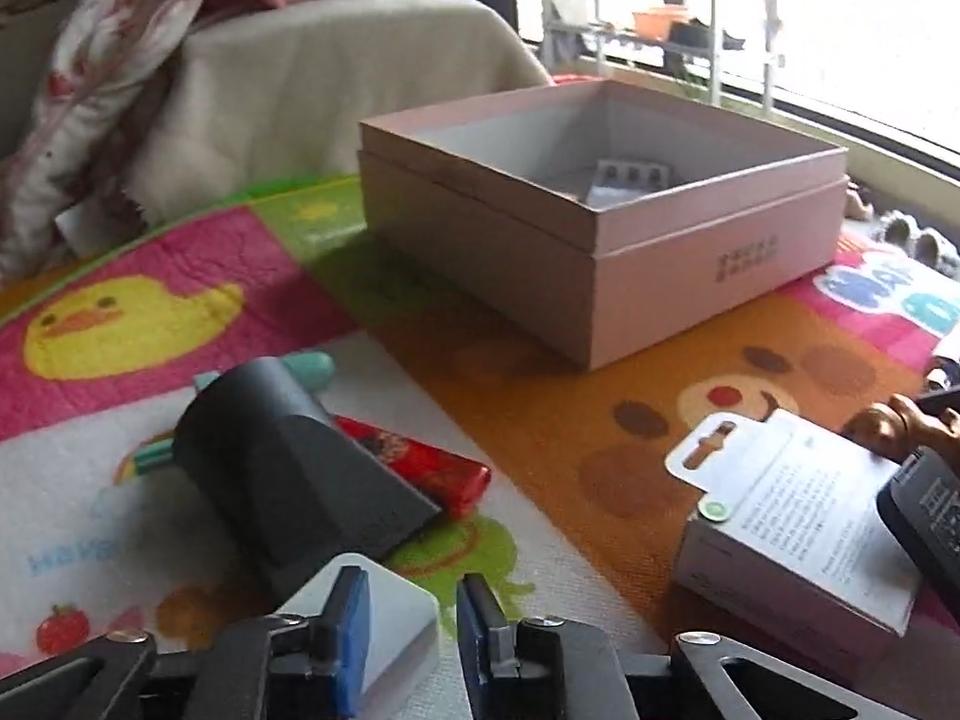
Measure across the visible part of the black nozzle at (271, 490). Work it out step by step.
Actual size ≈ 4.4 cm
Edges: (225, 525), (346, 435)
Size in the image = √((346 − 225)² + (525 − 435)²) = 151 px
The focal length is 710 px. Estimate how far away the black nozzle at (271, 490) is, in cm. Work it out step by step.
Distance = focal length × actual size / size in the image = 710 × 4.4 / 151 = 20.7 cm
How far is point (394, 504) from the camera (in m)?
0.205
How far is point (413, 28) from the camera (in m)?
0.482
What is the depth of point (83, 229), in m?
0.461
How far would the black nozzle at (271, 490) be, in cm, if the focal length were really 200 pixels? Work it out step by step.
Distance = focal length × actual size / size in the image = 200 × 4.4 / 151 = 5.8 cm
